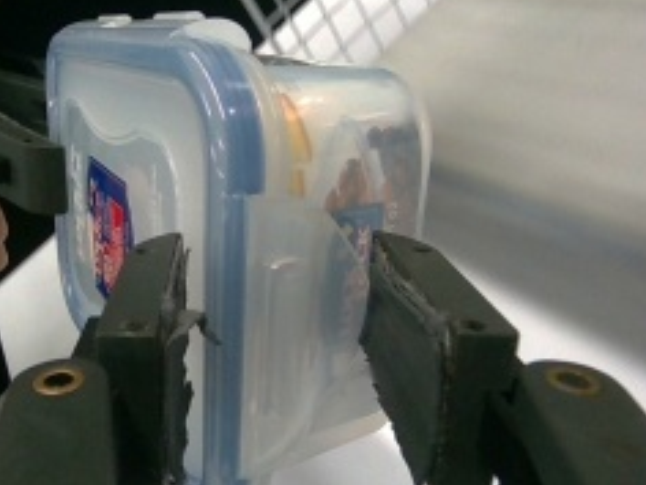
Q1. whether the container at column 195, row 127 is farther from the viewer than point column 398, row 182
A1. no

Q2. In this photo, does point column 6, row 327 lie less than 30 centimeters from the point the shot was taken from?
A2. no

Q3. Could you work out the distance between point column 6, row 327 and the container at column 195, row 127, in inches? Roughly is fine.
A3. 17 inches

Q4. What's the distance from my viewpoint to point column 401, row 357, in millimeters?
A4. 91 millimeters

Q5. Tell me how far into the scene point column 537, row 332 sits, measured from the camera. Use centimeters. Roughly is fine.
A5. 26 centimeters

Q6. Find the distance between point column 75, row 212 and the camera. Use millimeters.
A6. 185 millimeters

